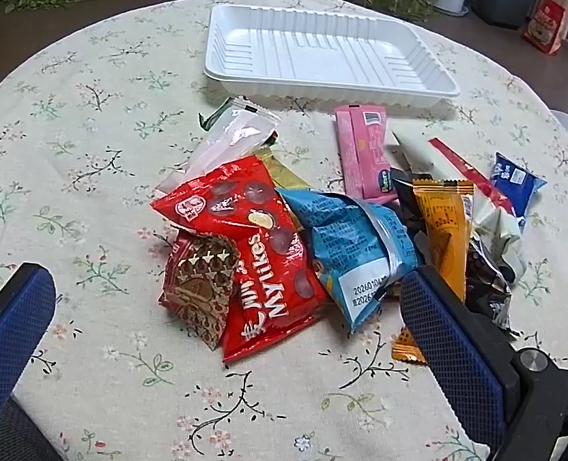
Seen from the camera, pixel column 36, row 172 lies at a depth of 30 centimeters.
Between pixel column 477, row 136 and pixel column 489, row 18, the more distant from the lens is pixel column 489, row 18.
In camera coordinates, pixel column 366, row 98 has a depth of 41 centimeters.
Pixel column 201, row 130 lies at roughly 37 centimeters from the camera.
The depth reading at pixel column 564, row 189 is 37 centimeters.
